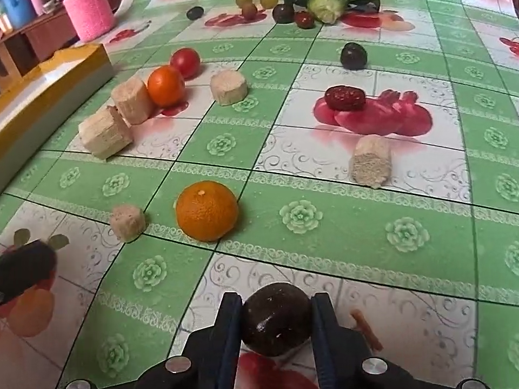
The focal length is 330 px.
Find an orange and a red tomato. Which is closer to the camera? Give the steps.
Orange: pixel (206, 211), depth: about 15.9 cm
Red tomato: pixel (186, 62), depth: about 27.7 cm
Comparison: 15.9 < 27.7
Closer: orange
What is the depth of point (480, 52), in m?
0.274
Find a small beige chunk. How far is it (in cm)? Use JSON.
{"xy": [127, 222], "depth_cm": 17.6}
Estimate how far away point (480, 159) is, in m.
0.185
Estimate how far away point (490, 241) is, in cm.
15.0
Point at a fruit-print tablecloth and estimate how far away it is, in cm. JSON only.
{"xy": [410, 234], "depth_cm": 16.1}
